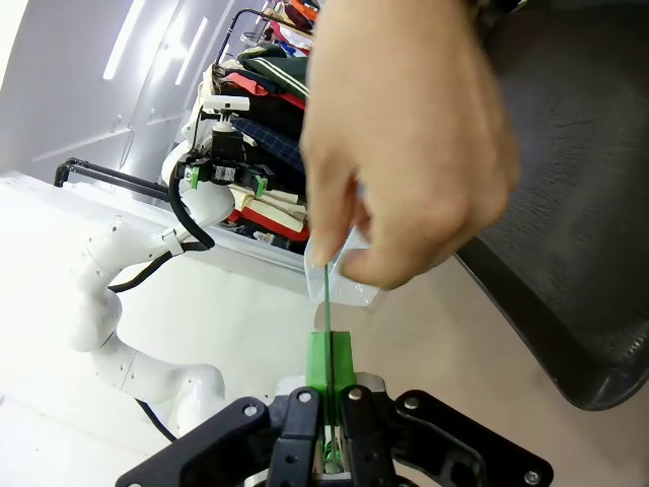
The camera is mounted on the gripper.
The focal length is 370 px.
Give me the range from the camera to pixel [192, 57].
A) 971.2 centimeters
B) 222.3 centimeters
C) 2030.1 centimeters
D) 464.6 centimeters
D
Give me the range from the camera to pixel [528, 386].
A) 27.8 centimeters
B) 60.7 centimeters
A
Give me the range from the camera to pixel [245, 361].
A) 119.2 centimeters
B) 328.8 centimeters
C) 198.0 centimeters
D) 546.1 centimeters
C
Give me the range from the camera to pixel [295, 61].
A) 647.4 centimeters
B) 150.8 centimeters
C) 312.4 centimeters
B
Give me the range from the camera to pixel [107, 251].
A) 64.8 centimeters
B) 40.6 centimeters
A
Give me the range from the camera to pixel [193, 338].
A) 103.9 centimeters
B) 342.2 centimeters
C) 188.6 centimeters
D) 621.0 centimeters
C
